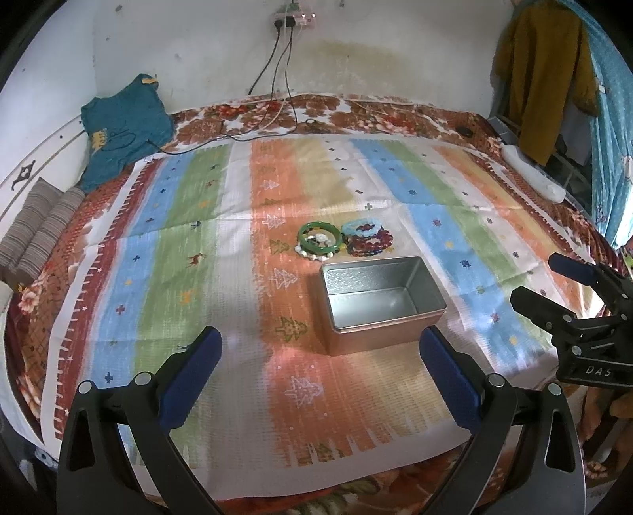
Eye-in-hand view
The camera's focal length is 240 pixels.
(1) The floral bedspread at column 356, row 111 nearer to the lens than the striped cloth at column 198, row 246?
Solution: No.
(2) I need the actual distance from the striped cloth at column 198, row 246 to the surface at column 226, row 355, not the on-screen one.
Solution: roughly 21cm
(3) I need to know if the surface at column 404, row 203 is closer than 30cm to the camera.
Solution: No.
(4) Roughly how much farther back than the surface at column 232, row 289 is the surface at column 254, row 199?
Solution: 16cm farther.
(5) I want the one farther from the camera, the surface at column 240, row 271 or the surface at column 216, row 137.
Solution: The surface at column 216, row 137 sits farther back.
